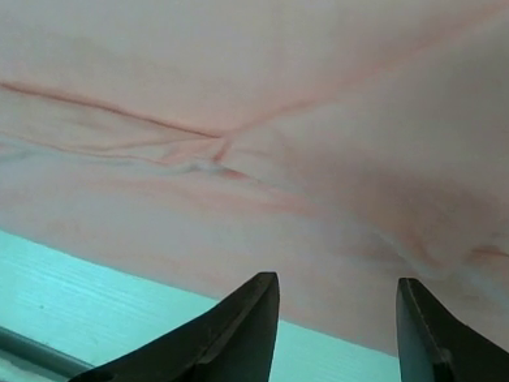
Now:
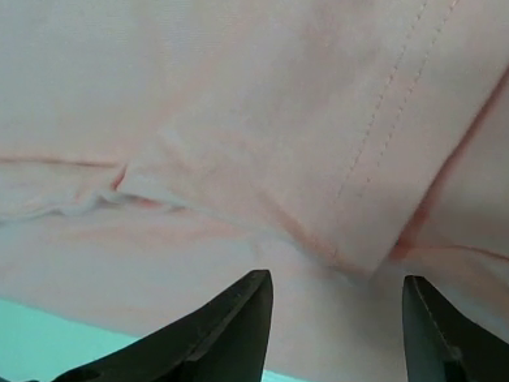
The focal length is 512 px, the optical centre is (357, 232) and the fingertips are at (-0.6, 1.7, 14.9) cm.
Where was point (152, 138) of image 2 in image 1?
[265, 126]
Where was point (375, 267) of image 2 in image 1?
[455, 267]
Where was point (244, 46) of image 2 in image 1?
[381, 71]
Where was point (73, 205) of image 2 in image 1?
[159, 164]
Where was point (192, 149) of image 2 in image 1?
[305, 144]
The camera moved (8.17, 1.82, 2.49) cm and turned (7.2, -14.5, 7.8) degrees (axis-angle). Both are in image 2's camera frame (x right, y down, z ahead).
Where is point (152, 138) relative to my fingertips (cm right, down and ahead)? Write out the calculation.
Same point in image 1: (265, 126)
Lens distortion: small
Without the rotation = (265, 126) rotated by (-7.2, 14.5, -7.8) degrees = (387, 197)
Shift in x = 387 − 152 = 235 px
Pixels from centre = 387 − 357 = 30 px
Depth = (focal length × move right − pixels from centre × move ahead) / shift = (512 × 8.17 − 30 × 2.49) / 235 = (4183.04 − 74.7) / 235 = 4108.34 / 235 = 17.5 cm
Right of the camera = (x − centre x) × depth / focal length = (152 − 357) × 17.5 / 512 = -7.0 cm
Down from the camera = (y − centre y) × depth / focal length = (138 − 232) × 17.5 / 512 = -3.2 cm
Offset = (right, down, depth) − fingertips = (-7.0, -3.2, 17.5) − (-0.6, 1.7, 14.9) = (-6.4, -4.9, 2.6) cm
Would the fingertips close on that exact spot? no
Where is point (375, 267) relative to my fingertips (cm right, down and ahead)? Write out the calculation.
Same point in image 1: (455, 267)
Lens distortion: small
Without the rotation = (455, 267) rotated by (-7.2, 14.5, -7.8) degrees = (611, 314)
Shift in x = 611 − 375 = 236 px
Pixels from centre = 611 − 357 = 254 px
Depth = (focal length × move right − pixels from centre × move ahead) / shift = (512 × 8.17 − 254 × 2.49) / 236 = (4183.04 − 632.46) / 236 = 3550.58 / 236 = 15.0 cm
Right of the camera = (x − centre x) × depth / focal length = (375 − 357) × 15.0 / 512 = 0.5 cm
Down from the camera = (y − centre y) × depth / focal length = (267 − 232) × 15.0 / 512 = 1.0 cm
Offset = (right, down, depth) − fingertips = (0.5, 1.0, 15.0) − (-0.6, 1.7, 14.9) = (1.1, -0.7, 0.1) cm
Would the fingertips close on that exact spot? maybe
